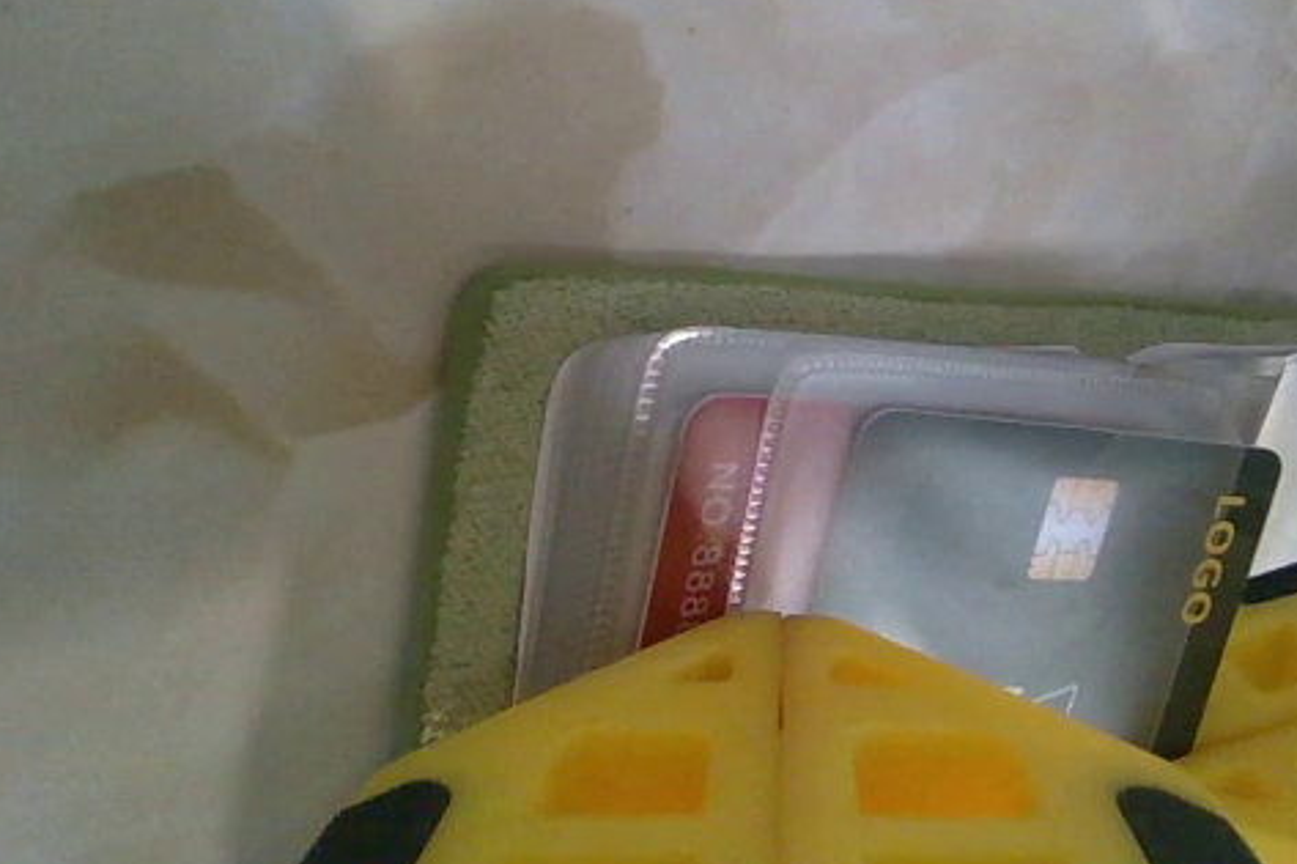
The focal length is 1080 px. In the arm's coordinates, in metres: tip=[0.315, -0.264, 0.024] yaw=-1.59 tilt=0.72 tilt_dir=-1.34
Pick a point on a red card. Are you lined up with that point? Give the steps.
Red card: pixel (692, 489)
Spot straight below the gripper: (712, 620)
Error right in the image ≈ -0.007 m
Error up in the image ≈ 0.019 m
Image right, in the arm's axes = (cos(yaw), sin(yaw)) = (cos(-1.59), sin(-1.59)) = (-0.019, -1.000)
Image up, in the arm's axes = (-sin(yaw), cos(yaw)) = (1.000, -0.019)
Move = error right × image right + error up × image up = -0.007 × (-0.019, -1.000) + 0.019 × (1.000, -0.019) = (0.019, 0.007) m
Goal = tip + move = (0.315, -0.264) + (0.019, 0.007) = (0.334, -0.257) m
Distance to move = √(0.019² + 0.007²) = 0.02025 m
Lined up (within 0.02 m)? 0.02025 ≥ 0.02, so no
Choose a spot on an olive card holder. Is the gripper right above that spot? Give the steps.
Olive card holder: pixel (489, 434)
Spot straight below the gripper: (712, 620)
Error right in the image ≈ -0.021 m
Error up in the image ≈ 0.026 m
Image right, in the arm's axes = (cos(yaw), sin(yaw)) = (cos(-1.59), sin(-1.59)) = (-0.019, -1.000)
Image up, in the arm's axes = (-sin(yaw), cos(yaw)) = (1.000, -0.019)
Move = error right × image right + error up × image up = -0.021 × (-0.019, -1.000) + 0.026 × (1.000, -0.019) = (0.026, 0.021) m
Goal = tip + move = (0.315, -0.264) + (0.026, 0.021) = (0.341, -0.243) m
Distance to move = √(0.026² + 0.021²) = 0.033 m
Lined up (within 0.02 m)? 0.033 ≥ 0.02, so no
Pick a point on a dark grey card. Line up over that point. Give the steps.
Dark grey card: pixel (1010, 558)
Spot straight below the gripper: (712, 620)
Error right in the image ≈ 0.024 m
Error up in the image ≈ 0.004 m
Image right, in the arm's axes = (cos(yaw), sin(yaw)) = (cos(-1.59), sin(-1.59)) = (-0.019, -1.000)
Image up, in the arm's axes = (-sin(yaw), cos(yaw)) = (1.000, -0.019)
Move = error right × image right + error up × image up = 0.024 × (-0.019, -1.000) + 0.004 × (1.000, -0.019) = (0.004, -0.024) m
Goal = tip + move = (0.315, -0.264) + (0.004, -0.024) = (0.319, -0.288) m
Distance to move = √(0.004² + (-0.024)²) = 0.024 m
Lined up before moving (within 0.02 m)? 0.024 ≥ 0.02, so no
